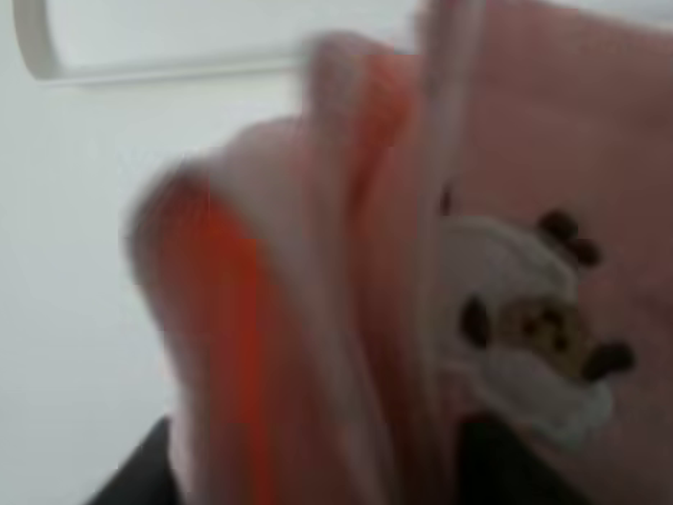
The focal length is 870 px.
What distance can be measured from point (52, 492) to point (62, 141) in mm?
205

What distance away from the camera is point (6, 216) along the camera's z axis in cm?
49.6

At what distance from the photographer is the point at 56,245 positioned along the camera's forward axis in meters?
0.438

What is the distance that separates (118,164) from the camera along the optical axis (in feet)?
1.200

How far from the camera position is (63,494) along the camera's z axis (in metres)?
0.478

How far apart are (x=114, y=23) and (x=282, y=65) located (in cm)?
12.1

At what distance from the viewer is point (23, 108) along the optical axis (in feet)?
1.476

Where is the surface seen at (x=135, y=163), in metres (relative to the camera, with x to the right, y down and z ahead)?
(-0.081, -0.036, 0.352)

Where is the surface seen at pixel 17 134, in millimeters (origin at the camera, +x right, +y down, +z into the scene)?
(-170, -63, 462)

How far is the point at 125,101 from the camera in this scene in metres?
0.350

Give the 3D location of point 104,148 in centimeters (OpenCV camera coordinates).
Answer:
(-10.0, -4.5, 37.4)

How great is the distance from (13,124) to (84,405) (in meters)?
0.155

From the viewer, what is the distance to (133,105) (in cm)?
34.6

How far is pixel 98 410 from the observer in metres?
0.422

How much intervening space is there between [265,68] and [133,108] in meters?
0.099

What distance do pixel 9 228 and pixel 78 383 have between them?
11.4cm

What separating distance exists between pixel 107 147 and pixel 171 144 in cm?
6.0

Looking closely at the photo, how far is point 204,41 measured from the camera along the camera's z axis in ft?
0.960
